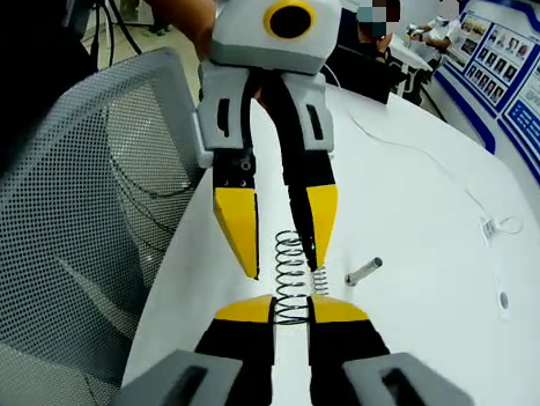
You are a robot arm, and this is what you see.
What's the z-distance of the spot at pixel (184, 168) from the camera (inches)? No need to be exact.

13 inches

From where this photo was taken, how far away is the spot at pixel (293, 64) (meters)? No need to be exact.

0.14 meters

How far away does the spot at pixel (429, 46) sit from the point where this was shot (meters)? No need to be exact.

1.75 meters

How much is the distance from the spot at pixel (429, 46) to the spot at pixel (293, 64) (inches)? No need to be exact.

109 inches

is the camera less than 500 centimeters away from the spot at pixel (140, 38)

yes

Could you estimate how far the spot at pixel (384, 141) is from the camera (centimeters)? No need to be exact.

48 centimeters

